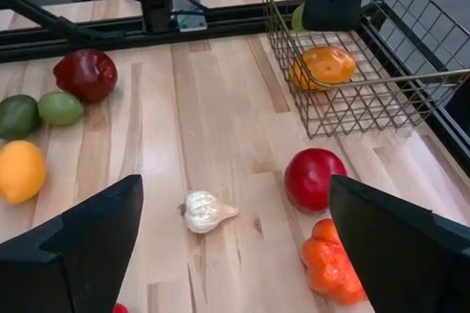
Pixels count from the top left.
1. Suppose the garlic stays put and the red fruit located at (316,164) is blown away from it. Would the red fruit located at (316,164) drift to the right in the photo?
Yes.
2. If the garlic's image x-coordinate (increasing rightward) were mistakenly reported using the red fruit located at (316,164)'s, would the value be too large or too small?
Too large.
